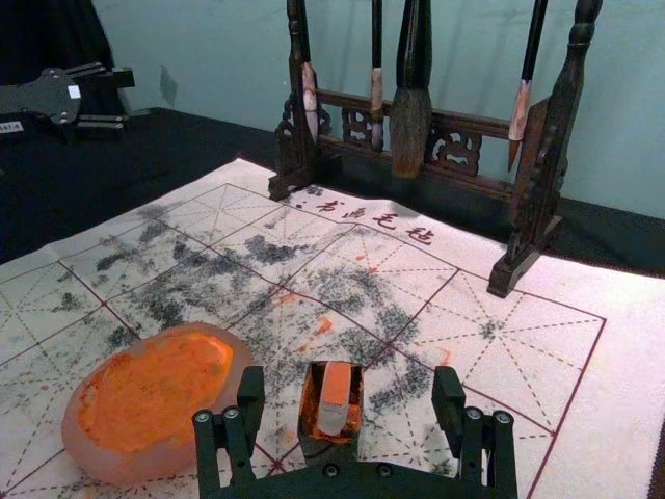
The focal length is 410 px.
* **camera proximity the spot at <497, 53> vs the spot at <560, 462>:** the spot at <560, 462>
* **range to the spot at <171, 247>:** 382 millimetres
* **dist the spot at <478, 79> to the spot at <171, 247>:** 341 millimetres
